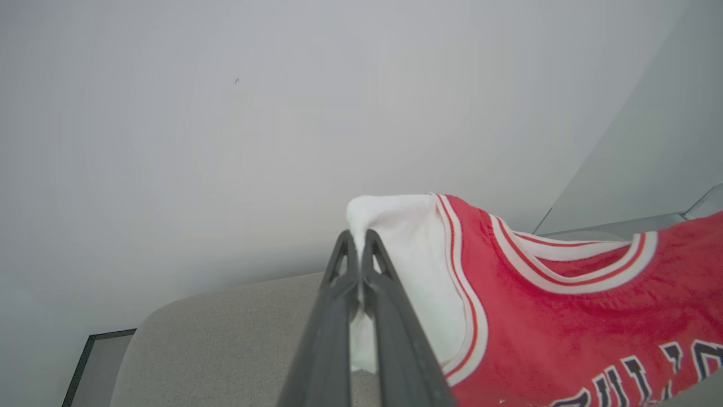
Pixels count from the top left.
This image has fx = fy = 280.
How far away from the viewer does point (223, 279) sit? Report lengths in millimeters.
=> 640 millimeters
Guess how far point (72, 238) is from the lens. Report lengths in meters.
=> 0.48 meters
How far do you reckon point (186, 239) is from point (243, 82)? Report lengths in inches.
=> 14 inches
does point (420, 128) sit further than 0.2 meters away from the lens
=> yes
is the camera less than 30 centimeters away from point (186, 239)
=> no
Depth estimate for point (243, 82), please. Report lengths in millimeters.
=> 367 millimeters
